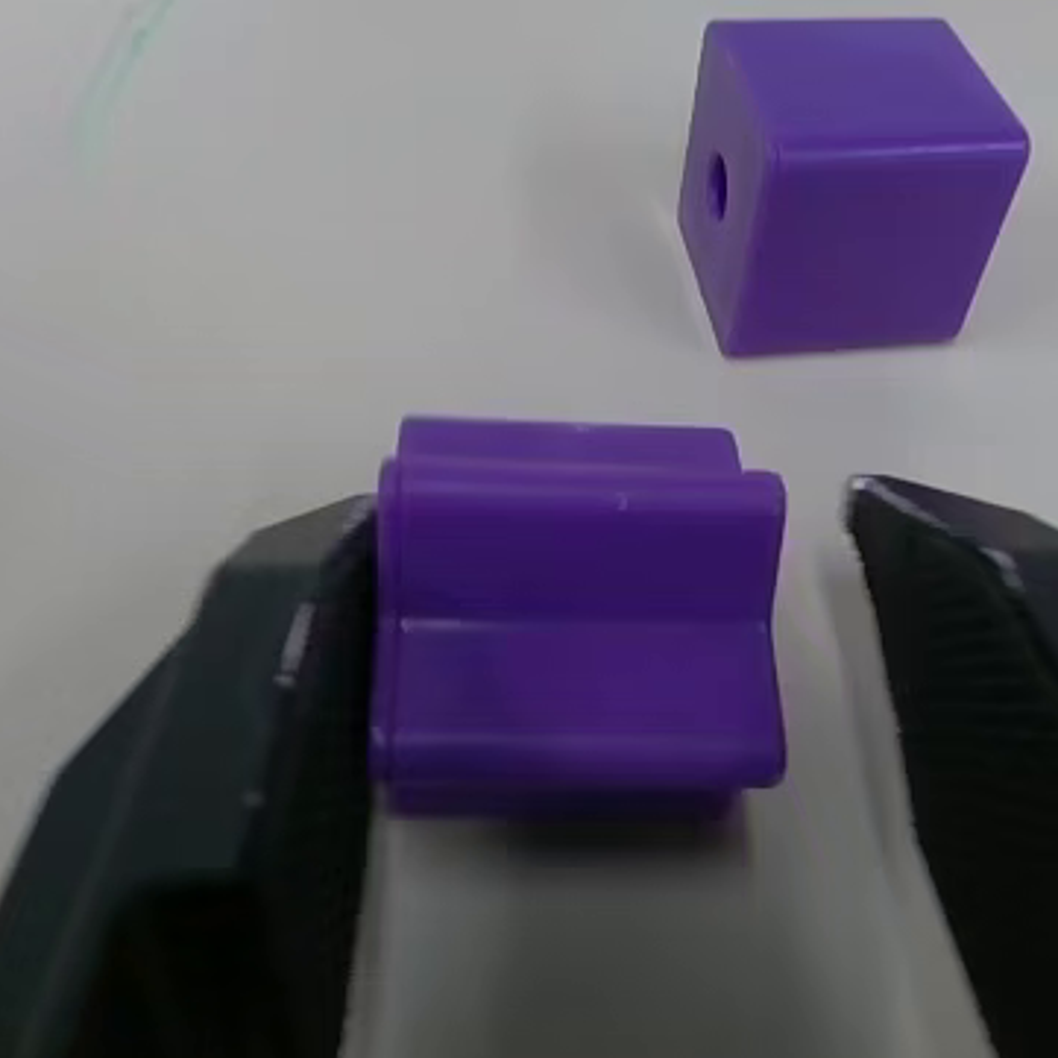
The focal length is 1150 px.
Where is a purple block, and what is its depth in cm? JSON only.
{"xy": [854, 165], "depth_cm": 11.8}
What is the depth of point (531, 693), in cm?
8.9
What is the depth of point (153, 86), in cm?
17.7
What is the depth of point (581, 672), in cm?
9.0
